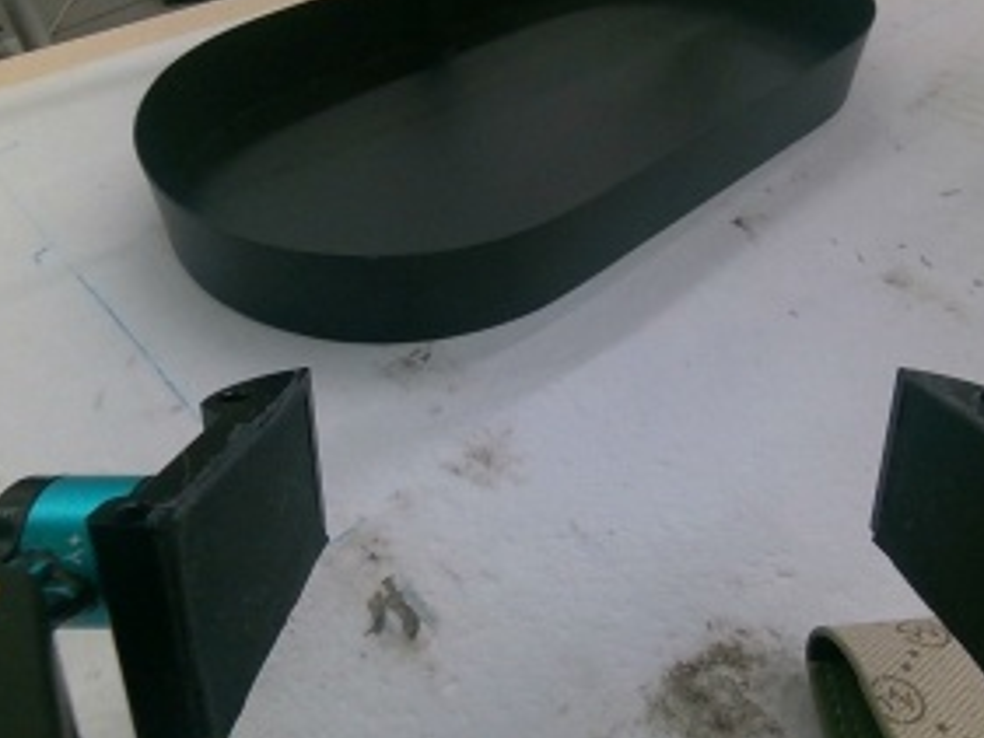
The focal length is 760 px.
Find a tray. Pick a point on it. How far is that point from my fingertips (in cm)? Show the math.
Where the fingertips would meet: at (601, 448), depth ≈ 11.2 cm
Tray: at (421, 148), depth ≈ 27.2 cm
Ahead = object depth − fingertip depth = 27.2 − 11.2 = 16.0 cm
Right of the fingertips ≈ -4.9 cm
Down from the fingertips ≈ -9.8 cm
Total distance = √(ahead² + right² + down²) = √(16.0² + (-4.9)² + (-9.8)²) = 19.4 cm
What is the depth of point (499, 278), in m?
0.202
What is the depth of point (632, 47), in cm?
33.5
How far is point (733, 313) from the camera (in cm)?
22.2
